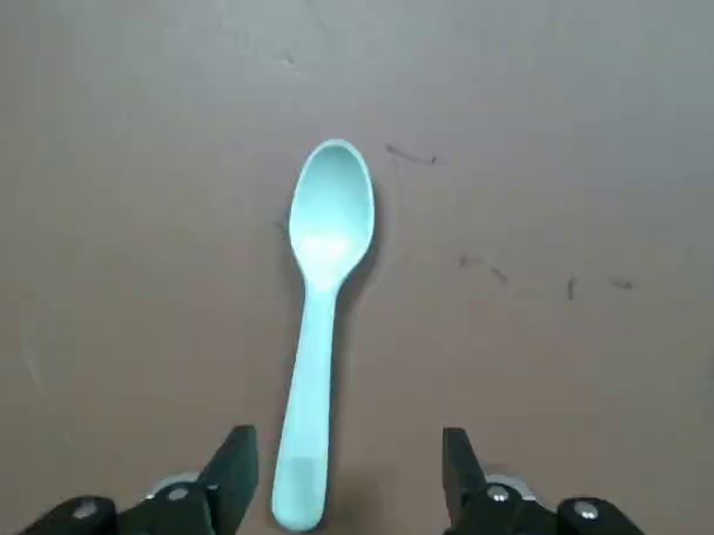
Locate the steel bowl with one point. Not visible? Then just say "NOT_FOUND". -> NOT_FOUND
How much do the fingers need to go left or right to get in line with the pale mint spoon near 320,316 in inches? Tell me briefly. Not visible? Then just say "NOT_FOUND". -> Just about 0.5 inches to the left.
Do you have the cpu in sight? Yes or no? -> No
